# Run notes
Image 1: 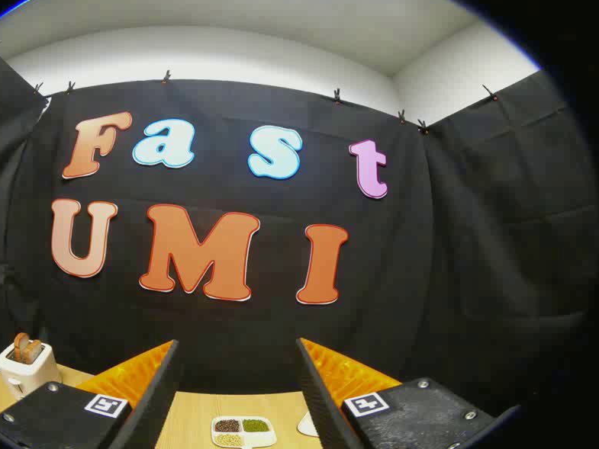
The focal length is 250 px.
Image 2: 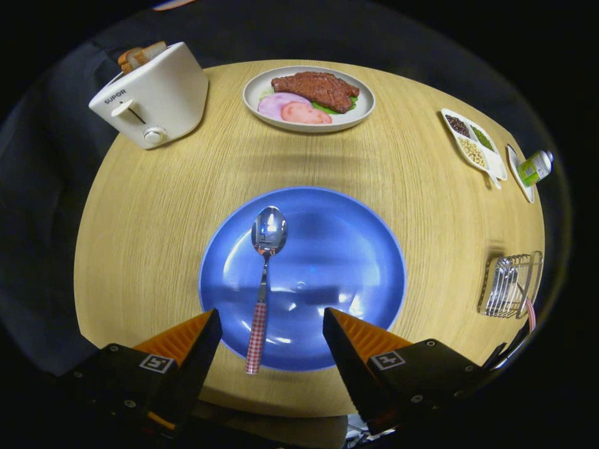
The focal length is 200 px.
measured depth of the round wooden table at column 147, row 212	235 millimetres
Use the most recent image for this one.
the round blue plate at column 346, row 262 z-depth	204 millimetres
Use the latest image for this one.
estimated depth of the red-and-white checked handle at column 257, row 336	157 millimetres
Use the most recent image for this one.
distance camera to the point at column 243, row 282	200 millimetres
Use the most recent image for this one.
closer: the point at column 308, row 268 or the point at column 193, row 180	the point at column 308, row 268
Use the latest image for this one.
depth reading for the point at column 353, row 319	121 millimetres
